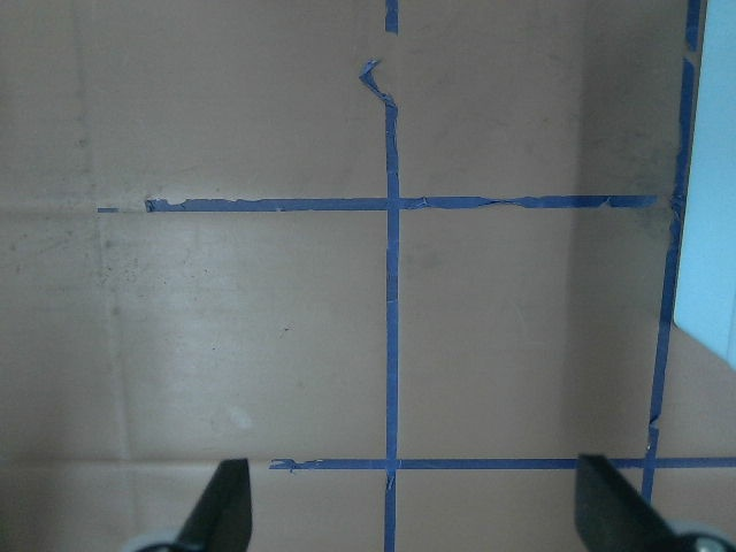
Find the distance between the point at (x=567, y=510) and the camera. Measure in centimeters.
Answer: Around 50.3 centimeters
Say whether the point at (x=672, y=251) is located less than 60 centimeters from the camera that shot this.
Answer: Yep
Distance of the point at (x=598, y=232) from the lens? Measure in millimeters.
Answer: Around 450 millimeters
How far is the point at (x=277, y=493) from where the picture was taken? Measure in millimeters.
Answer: Around 503 millimeters
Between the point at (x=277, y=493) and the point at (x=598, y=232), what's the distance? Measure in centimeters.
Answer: Around 37.6 centimeters
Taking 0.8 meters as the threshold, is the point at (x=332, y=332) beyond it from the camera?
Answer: Nope
